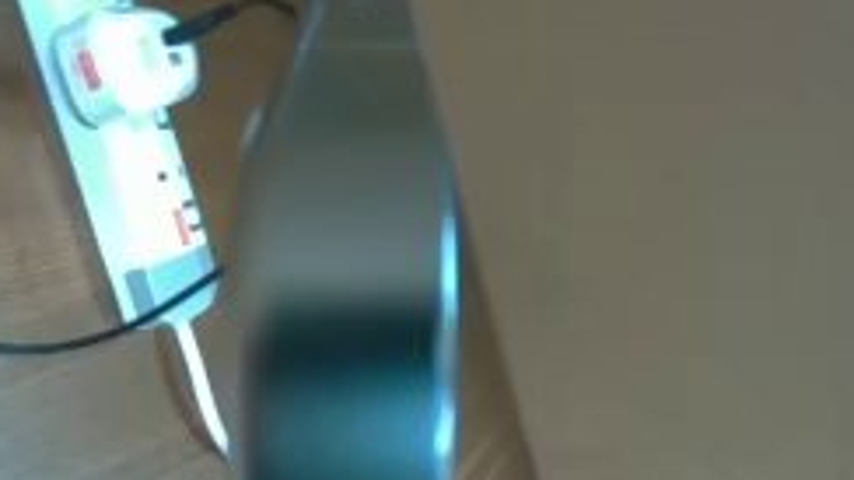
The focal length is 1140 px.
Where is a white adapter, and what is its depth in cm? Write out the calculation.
Location: (113, 78)
Edge pixels: (55, 120), (196, 78)
Apparent span = √((196 - 55)² + (120 - 78)²) = 147 px
Actual span ≈ 7.1 cm
Depth = focal length · actual span / apparent span = 1140 · 7.1 / 147 = 55.1 cm
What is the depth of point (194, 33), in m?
0.540
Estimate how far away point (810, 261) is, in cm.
80.9
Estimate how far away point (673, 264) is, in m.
0.854
